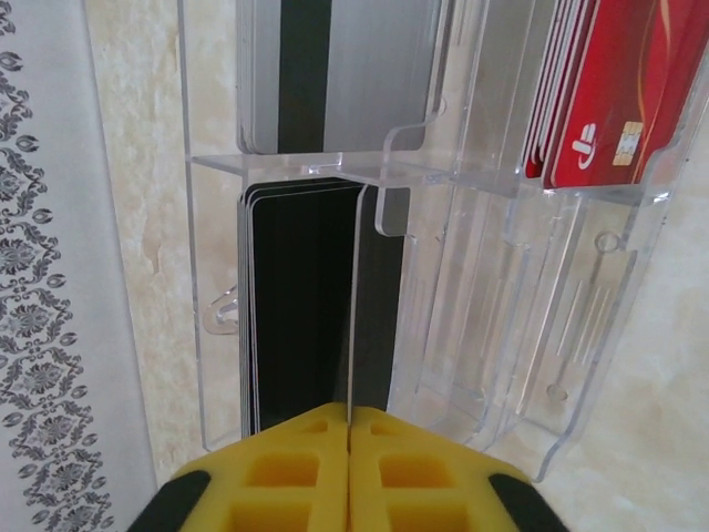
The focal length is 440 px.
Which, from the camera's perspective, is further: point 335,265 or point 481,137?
point 481,137

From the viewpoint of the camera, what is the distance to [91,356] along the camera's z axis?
0.426m

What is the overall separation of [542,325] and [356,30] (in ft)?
0.404

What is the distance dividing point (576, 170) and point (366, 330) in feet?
0.225

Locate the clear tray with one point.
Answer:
(499, 333)

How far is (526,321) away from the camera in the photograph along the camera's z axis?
168 millimetres

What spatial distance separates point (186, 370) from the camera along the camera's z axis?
361 mm

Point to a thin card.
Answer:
(357, 310)

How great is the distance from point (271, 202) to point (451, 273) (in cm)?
10.2

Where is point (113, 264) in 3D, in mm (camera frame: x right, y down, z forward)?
(-218, -5, 403)

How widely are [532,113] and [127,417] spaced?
0.505 metres

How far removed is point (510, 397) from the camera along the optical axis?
18.0 centimetres

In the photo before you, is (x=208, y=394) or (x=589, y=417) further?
(x=208, y=394)

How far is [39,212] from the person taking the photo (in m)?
0.362

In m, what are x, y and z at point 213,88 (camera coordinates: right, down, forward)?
(-0.077, -0.104, 0.249)

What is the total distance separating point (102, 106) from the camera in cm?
33.6

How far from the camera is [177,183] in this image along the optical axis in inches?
11.71

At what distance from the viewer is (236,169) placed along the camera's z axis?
0.809 feet

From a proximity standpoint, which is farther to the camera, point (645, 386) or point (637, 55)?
point (645, 386)
